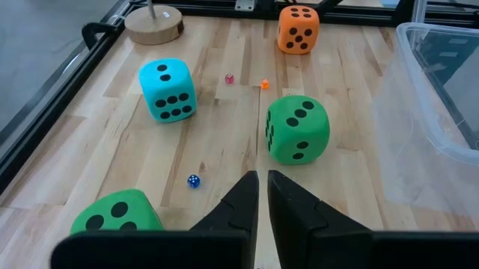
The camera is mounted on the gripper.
<question>Turned a quarter turn counterclockwise, would the teal die at pixel x=165, y=77 sit above the bright green die at pixel x=296, y=116 in the picture?</question>
<answer>no</answer>
<question>If the camera image is displayed rotated a half-turn, which side, right or left, would the bright green die at pixel x=296, y=116 be on relative to the teal die at pixel x=165, y=77?</question>
<answer>left</answer>
